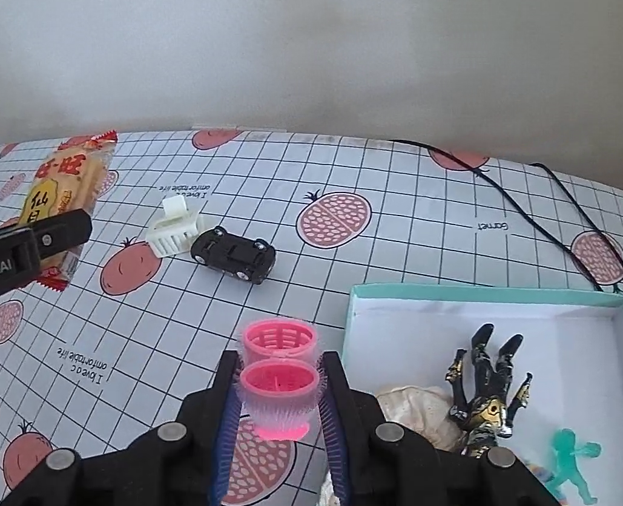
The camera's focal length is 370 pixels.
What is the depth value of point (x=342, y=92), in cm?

44.4 centimeters

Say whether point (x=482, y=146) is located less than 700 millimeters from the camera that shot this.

yes

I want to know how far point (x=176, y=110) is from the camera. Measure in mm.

542 millimeters

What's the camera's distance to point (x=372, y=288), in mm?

252 millimeters

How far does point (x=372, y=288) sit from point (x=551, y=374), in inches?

5.9 inches

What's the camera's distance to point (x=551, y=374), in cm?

21.7 centimeters

